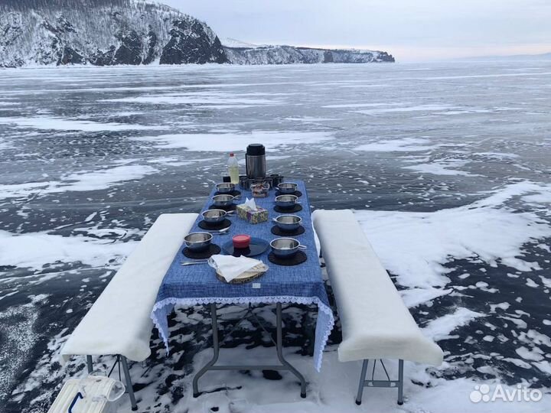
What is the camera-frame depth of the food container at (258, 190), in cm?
512.1
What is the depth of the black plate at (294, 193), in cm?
515.6
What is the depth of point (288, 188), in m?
5.18
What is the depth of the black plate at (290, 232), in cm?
404.7
